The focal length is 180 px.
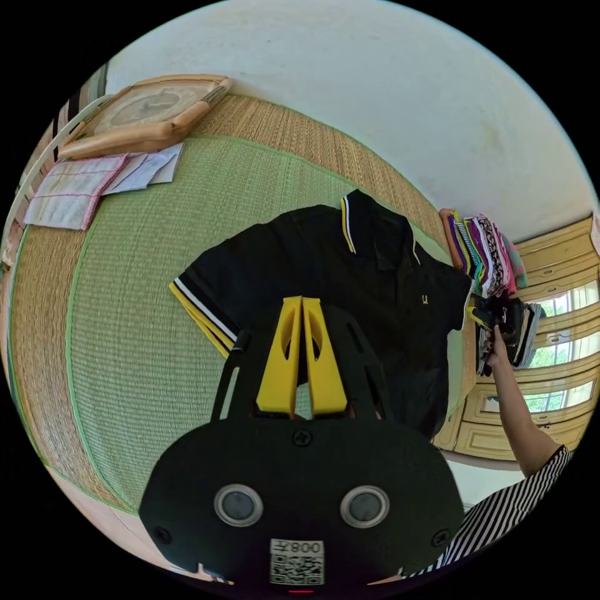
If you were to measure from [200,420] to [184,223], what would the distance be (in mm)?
233

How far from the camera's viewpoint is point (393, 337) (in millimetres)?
302

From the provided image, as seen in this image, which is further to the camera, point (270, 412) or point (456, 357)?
point (456, 357)

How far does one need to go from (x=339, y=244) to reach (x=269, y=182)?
15.0 centimetres

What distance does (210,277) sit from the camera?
0.177 metres

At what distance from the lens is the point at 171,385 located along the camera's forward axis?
0.483ft

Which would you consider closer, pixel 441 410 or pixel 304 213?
pixel 304 213

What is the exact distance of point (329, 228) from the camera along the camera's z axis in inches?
10.29

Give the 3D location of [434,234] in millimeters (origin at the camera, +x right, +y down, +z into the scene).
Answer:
(504, -276, 529)

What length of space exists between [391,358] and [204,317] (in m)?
0.308

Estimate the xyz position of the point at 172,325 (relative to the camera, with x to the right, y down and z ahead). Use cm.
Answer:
(-14.0, 2.0, 15.8)

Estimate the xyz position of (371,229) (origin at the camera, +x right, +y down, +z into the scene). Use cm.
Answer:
(13.3, -14.8, 30.6)

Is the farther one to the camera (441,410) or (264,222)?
(441,410)

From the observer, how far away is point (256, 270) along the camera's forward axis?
19.9 centimetres

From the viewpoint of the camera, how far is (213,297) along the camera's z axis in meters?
0.176

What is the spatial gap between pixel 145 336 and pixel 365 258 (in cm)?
33.3

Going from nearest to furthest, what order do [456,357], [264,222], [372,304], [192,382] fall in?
[192,382] < [264,222] < [372,304] < [456,357]

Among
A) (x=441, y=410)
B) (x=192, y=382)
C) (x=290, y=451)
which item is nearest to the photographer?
(x=290, y=451)

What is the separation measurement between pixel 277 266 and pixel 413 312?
305mm

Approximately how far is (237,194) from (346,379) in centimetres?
25.7

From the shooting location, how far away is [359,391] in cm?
6.5

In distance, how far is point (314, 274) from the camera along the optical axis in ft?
0.777

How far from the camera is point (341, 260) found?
0.263m
